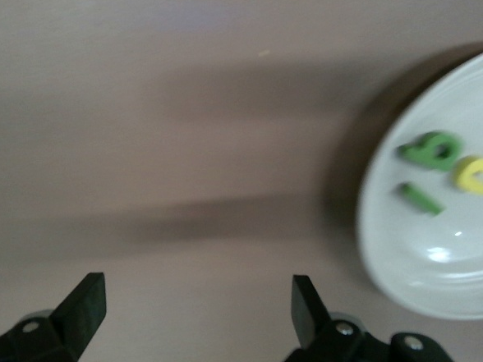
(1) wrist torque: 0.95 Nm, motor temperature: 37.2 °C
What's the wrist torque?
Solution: 0.95 Nm
(2) What is the distance that the fingertips are from the point at column 417, row 272 (cm)?
Solution: Approximately 17.5 cm
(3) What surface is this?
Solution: It is a plain, pale greyish-beige surface, like a tabletop.
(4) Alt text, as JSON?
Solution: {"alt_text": "Black gripper fingers near a white dish with green and yellow pieces on a pale surface"}
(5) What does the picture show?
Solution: A robot gripper's two black fingers are over a pale surface, with a white dish holding small green and yellow pieces at the right edge.
